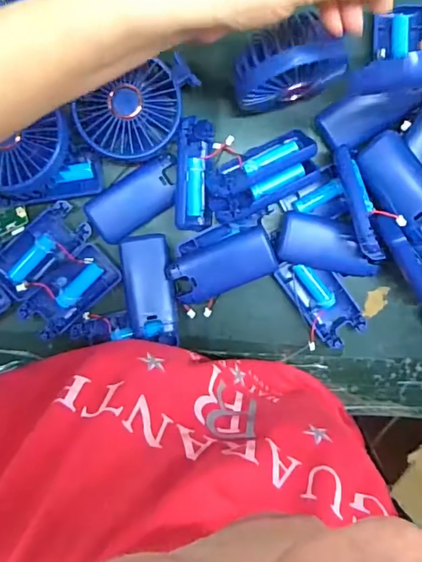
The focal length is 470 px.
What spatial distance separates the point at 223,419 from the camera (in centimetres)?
32.4

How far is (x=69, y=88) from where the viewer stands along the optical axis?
10.82 inches

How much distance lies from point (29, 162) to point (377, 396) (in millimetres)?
371

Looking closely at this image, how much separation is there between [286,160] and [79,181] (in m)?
0.18

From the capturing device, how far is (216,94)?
0.42 meters

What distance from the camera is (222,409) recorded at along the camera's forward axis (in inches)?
13.17

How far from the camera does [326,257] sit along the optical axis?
0.41m

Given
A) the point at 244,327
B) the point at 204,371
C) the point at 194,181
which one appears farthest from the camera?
the point at 244,327

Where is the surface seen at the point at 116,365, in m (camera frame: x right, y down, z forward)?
(-0.063, 0.056, 0.317)

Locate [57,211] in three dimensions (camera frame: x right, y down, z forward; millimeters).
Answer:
(-135, -62, 419)

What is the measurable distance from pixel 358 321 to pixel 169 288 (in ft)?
0.57

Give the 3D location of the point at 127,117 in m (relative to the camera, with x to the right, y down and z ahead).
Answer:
(-0.067, -0.132, 0.378)

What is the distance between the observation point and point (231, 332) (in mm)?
441

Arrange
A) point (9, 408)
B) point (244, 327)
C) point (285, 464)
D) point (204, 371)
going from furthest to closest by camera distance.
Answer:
1. point (244, 327)
2. point (204, 371)
3. point (285, 464)
4. point (9, 408)

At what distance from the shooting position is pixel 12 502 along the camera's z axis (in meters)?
0.21

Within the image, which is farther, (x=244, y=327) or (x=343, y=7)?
(x=244, y=327)

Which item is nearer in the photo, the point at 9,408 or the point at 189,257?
the point at 9,408

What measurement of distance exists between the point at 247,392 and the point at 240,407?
2.8 cm

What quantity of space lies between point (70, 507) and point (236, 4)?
0.26 m

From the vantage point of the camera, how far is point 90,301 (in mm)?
432

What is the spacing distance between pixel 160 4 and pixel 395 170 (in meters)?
0.23

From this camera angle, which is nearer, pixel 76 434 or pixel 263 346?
pixel 76 434

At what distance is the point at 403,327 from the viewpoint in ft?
1.44
